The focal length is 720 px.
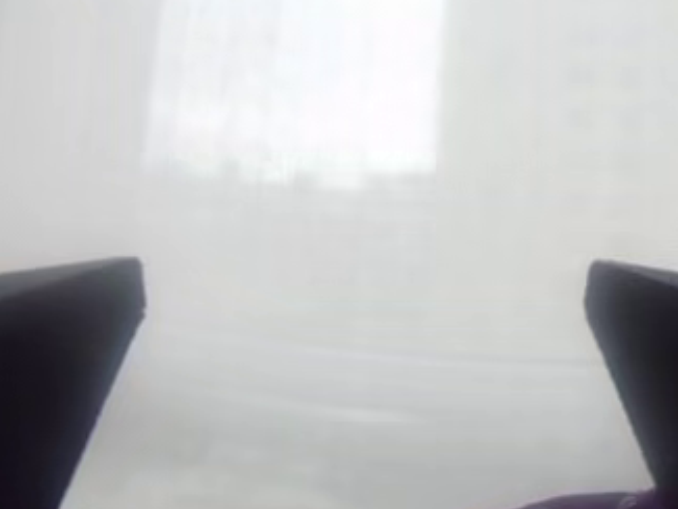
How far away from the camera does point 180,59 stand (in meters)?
0.740

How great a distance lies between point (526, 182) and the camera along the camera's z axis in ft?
2.242

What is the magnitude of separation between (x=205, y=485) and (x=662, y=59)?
2.157 ft

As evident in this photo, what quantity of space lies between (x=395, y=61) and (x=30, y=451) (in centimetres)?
66.3

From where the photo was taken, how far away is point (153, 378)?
765 millimetres

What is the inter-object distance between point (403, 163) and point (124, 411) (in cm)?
41.4

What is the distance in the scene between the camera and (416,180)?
0.703 meters

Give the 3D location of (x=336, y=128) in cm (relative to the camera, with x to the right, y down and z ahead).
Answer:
(-0.2, -12.7, 71.4)

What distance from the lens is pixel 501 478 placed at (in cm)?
70.3

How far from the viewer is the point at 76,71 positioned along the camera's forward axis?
76.5 centimetres

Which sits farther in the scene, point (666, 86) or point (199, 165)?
point (199, 165)

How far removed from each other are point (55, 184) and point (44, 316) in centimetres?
75.8

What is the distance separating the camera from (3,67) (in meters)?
0.785

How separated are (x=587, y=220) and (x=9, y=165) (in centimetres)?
64.8

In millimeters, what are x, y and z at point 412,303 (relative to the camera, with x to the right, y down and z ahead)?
(72, 50, 712)

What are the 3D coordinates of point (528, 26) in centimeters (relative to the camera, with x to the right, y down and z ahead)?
(19.0, -22.4, 67.2)

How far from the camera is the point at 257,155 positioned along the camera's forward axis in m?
0.730

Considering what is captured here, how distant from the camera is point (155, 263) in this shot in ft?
2.488

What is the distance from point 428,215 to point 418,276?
0.061 meters
